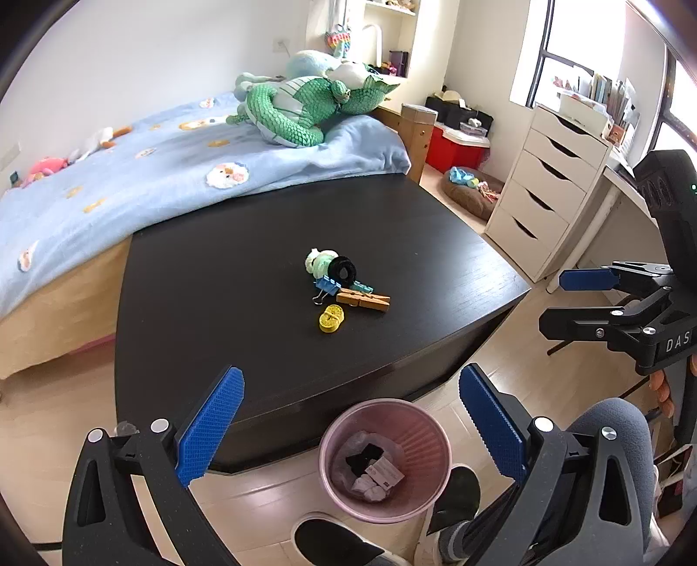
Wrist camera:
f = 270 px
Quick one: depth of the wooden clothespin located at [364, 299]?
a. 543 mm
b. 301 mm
b.
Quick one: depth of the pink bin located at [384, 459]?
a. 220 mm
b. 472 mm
b.
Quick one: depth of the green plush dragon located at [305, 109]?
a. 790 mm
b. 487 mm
b.
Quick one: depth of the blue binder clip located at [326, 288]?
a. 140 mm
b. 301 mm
b.
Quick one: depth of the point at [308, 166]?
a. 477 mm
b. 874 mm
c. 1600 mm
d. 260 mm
a.
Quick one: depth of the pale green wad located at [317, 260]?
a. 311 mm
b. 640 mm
a.
